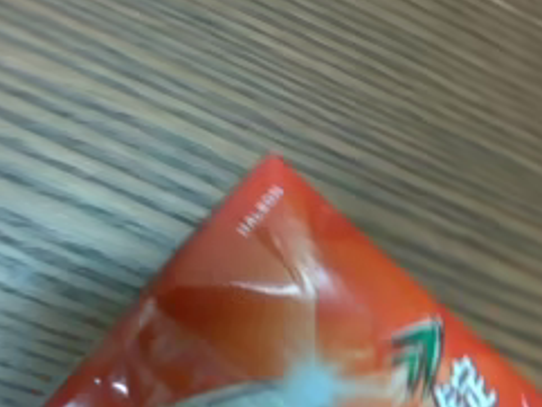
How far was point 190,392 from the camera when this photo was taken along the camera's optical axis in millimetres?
107

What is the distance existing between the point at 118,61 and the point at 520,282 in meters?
0.09

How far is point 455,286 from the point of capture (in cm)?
14.9

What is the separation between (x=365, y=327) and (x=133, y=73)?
0.216 ft

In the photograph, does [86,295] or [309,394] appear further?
[86,295]

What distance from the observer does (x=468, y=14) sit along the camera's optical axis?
16.2 centimetres

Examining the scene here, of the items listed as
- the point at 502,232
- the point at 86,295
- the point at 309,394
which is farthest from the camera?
the point at 502,232

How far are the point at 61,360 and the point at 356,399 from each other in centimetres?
5.3

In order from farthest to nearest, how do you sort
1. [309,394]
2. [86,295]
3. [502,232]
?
[502,232] > [86,295] > [309,394]

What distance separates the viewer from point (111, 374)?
10.7cm

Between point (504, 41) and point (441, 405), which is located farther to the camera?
point (504, 41)

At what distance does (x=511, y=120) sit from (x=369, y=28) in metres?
0.04

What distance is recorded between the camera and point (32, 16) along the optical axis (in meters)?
0.14

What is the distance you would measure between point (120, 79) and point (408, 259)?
6.7cm

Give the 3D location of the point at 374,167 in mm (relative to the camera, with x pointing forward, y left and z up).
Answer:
(149, -21, 7)

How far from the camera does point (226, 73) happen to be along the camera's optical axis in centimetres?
14.5

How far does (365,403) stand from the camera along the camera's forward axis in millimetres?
112

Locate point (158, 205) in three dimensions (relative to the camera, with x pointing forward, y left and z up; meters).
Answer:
(0.137, 0.021, -0.001)

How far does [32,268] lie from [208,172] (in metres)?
0.04

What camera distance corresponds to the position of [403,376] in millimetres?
114

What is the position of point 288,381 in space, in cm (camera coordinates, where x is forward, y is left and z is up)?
(11.0, -0.3, -2.7)

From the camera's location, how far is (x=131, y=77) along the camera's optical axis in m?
0.14
